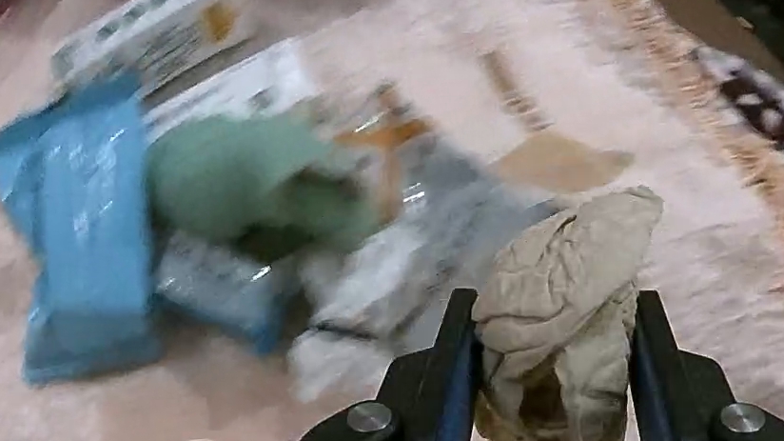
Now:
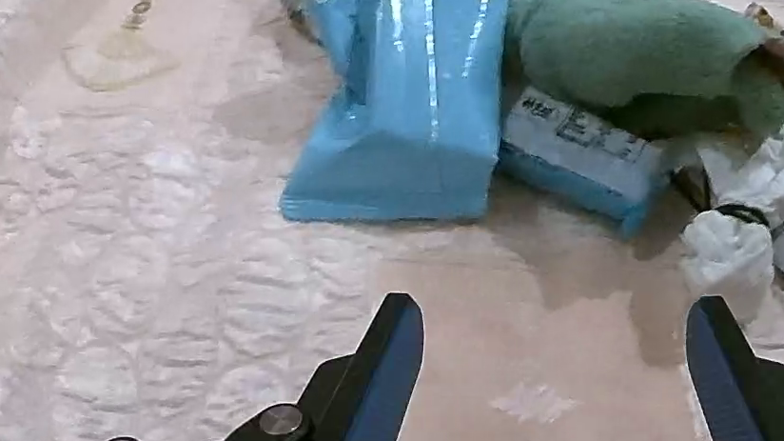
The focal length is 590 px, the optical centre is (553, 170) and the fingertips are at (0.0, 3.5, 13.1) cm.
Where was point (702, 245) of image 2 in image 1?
[305, 365]
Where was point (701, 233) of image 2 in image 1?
[305, 354]
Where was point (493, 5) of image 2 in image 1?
[123, 167]
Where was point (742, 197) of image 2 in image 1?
[333, 313]
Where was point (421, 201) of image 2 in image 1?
[108, 355]
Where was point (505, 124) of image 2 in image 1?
[157, 272]
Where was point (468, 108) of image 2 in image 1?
[118, 269]
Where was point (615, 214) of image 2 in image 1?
[251, 338]
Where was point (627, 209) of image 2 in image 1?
[257, 333]
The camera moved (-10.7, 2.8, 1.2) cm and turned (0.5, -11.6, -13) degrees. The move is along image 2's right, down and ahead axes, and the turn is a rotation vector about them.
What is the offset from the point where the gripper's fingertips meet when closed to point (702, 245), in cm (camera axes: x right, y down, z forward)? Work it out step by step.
Match in image 1: (305, 365)
Lens distortion: too large to triangulate
Estimated depth ≈ 18.1 cm
Right of the camera ≈ 4.7 cm
Down from the camera ≈ 2.4 cm
Offset = (right, down, depth) − fingertips = (4.7, 2.4, 18.1) − (0.0, 3.5, 13.1) = (4.7, -1.1, 5.0) cm
Between the fingers? no
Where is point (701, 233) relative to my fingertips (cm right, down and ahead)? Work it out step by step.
Match in image 1: (305, 354)
Lens distortion: too large to triangulate
Estimated depth ≈ 18.3 cm
Right of the camera = (x − centre x) × depth / focal length = (701 − 553) × 18.3 / 590 = 4.6 cm
Down from the camera = (y − centre y) × depth / focal length = (233 − 170) × 18.3 / 590 = 2.0 cm
Offset = (right, down, depth) − fingertips = (4.6, 2.0, 18.3) − (0.0, 3.5, 13.1) = (4.6, -1.5, 5.2) cm
Between the fingers? no
